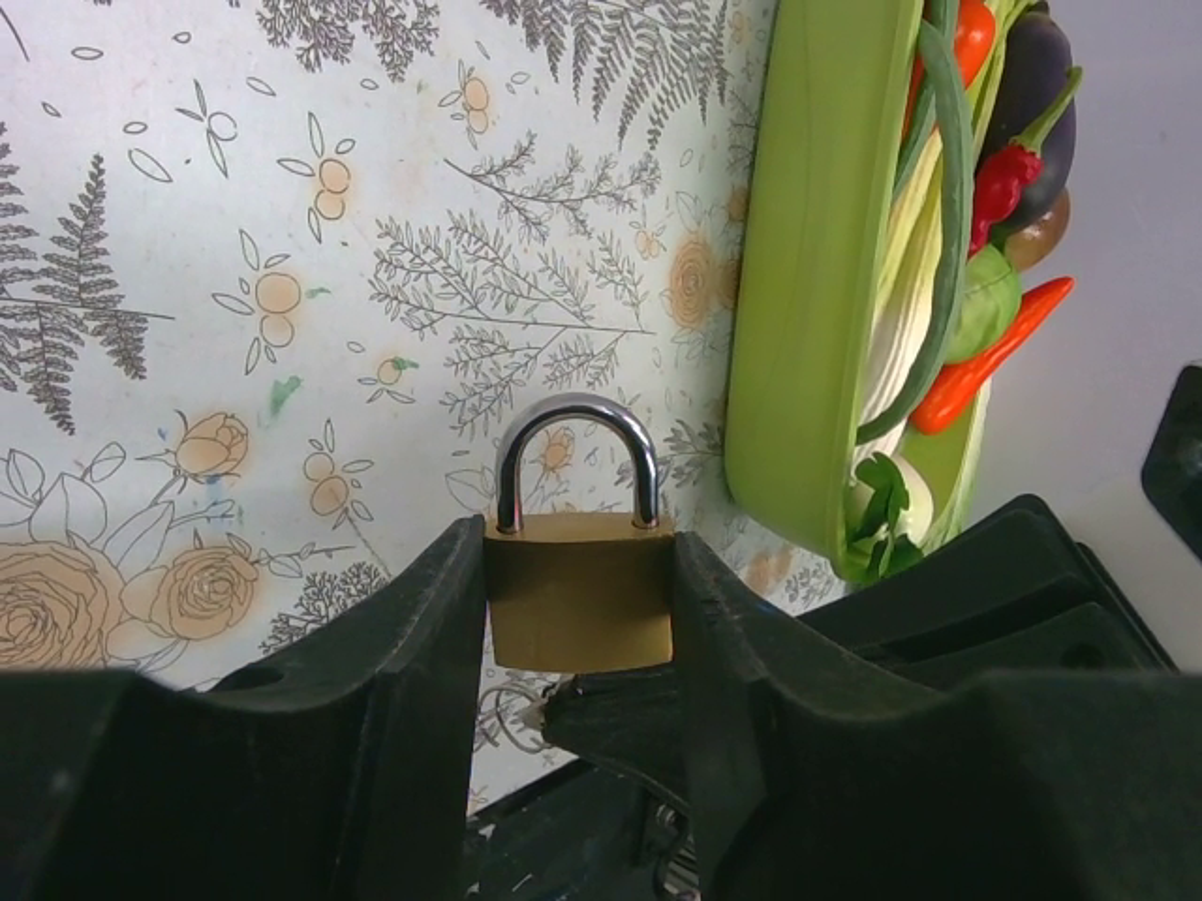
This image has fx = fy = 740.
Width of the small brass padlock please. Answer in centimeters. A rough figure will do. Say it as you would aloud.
three centimetres

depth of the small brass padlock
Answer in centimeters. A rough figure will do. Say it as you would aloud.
fourteen centimetres

